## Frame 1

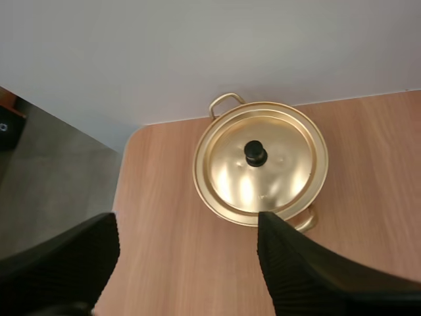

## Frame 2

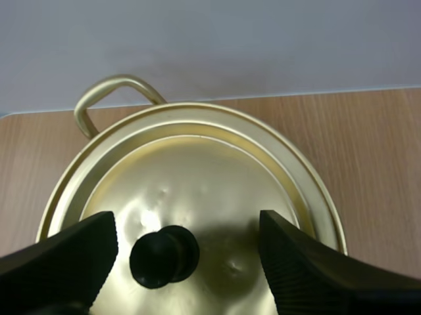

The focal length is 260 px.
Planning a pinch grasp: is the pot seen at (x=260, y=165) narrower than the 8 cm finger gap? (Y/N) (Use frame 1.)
N
